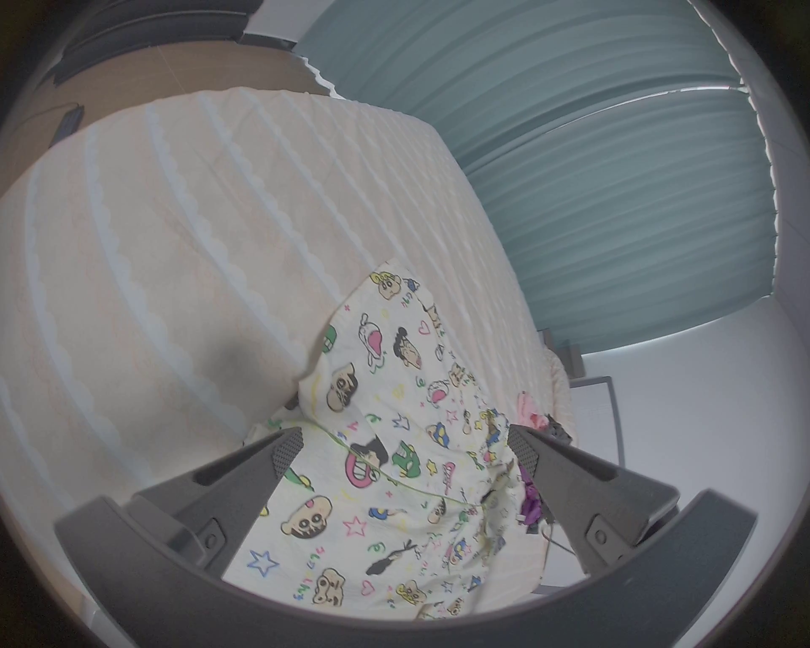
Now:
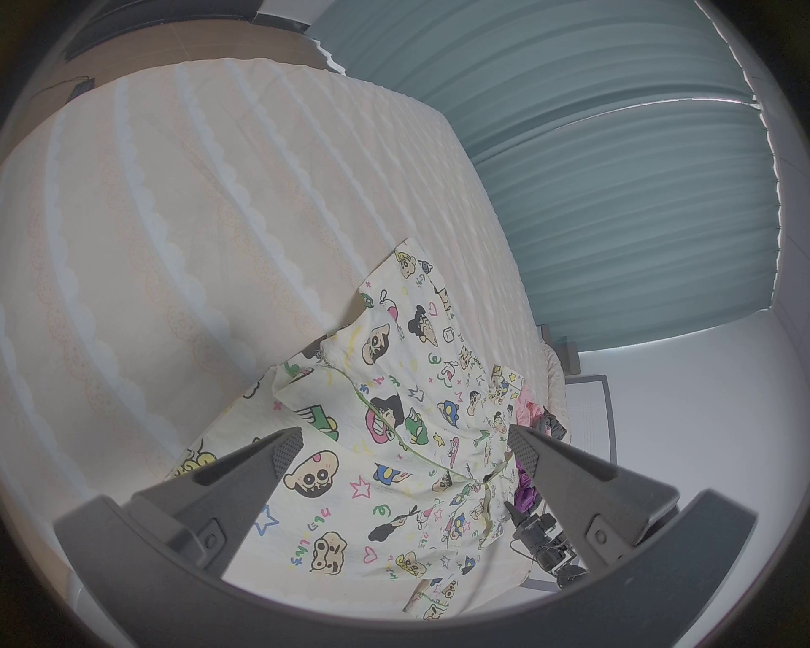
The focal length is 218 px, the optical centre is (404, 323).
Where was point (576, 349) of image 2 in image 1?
[579, 352]
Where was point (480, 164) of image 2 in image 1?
[473, 173]
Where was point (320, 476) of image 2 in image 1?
[315, 520]
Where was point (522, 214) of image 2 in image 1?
[519, 220]
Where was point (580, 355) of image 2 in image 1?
[583, 357]
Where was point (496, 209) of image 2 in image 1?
[492, 217]
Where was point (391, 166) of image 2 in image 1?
[378, 192]
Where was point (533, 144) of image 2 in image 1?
[526, 150]
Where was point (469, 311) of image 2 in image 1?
[465, 335]
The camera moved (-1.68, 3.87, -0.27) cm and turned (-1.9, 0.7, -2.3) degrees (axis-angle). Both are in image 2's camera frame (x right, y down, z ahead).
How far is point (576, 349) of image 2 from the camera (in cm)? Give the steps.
In image 1: (579, 352)
Lens distortion: too large to triangulate
Depth ≈ 164.9 cm
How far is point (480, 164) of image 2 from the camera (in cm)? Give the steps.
In image 1: (473, 173)
Lens distortion: too large to triangulate
Depth ≈ 109.4 cm
